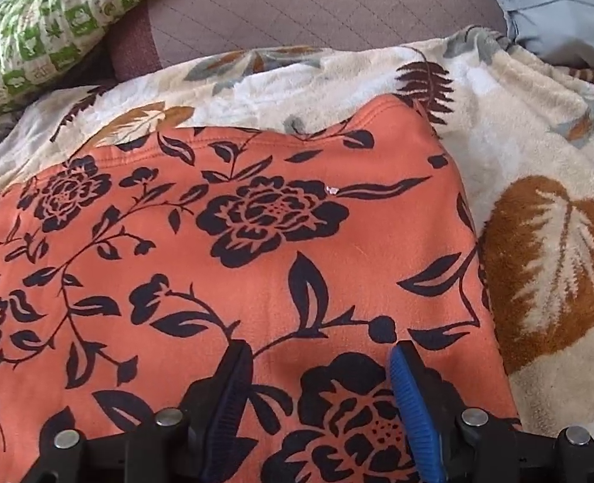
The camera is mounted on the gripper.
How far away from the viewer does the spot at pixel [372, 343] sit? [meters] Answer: Roughly 0.128 m from the viewpoint.
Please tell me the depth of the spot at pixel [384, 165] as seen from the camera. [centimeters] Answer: 19.0 cm or so.
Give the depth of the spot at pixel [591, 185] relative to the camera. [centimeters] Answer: Approximately 19.1 cm.
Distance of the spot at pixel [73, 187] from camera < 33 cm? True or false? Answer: True
